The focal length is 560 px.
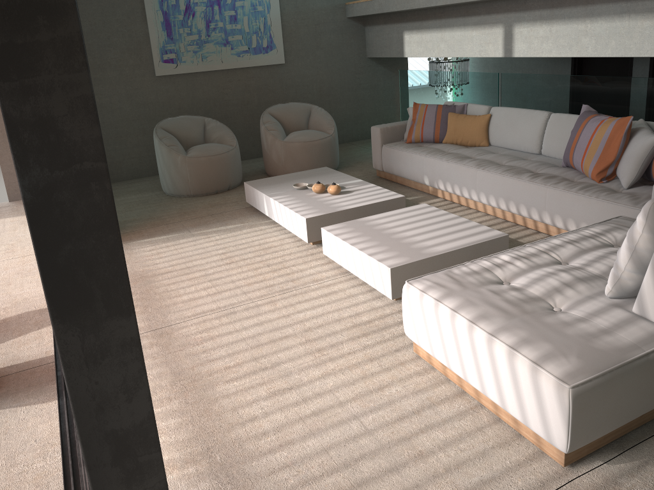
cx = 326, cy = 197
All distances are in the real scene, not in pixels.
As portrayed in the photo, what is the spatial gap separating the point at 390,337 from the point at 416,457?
89cm

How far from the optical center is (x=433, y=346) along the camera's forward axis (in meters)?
2.56

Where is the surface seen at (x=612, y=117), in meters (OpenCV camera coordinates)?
(2.06, -0.58, 4.08)

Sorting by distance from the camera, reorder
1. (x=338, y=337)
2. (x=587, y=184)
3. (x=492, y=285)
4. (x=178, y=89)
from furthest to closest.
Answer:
(x=178, y=89), (x=587, y=184), (x=338, y=337), (x=492, y=285)

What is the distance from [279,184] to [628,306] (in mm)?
3459

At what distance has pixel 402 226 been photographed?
3.91m

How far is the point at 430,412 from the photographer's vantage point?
2.38 m

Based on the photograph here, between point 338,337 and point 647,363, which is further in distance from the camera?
point 338,337

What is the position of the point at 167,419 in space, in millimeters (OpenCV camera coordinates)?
(-699, 971, 2467)

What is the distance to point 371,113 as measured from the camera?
333 inches

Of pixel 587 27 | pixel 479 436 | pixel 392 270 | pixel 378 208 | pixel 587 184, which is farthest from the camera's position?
pixel 587 27

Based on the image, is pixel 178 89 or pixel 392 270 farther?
pixel 178 89

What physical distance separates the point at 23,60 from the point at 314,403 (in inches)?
81.7

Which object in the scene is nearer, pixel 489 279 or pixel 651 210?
pixel 651 210

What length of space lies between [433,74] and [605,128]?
3.91 metres

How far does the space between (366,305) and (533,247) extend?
1.01 meters

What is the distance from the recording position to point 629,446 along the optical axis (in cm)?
211

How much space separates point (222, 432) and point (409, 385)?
851 mm

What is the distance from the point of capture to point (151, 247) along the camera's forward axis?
182 inches

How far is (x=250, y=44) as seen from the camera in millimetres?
7375

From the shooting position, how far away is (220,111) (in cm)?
742

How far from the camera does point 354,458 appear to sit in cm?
216

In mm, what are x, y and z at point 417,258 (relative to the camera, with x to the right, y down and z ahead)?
(535, 362, 3340)
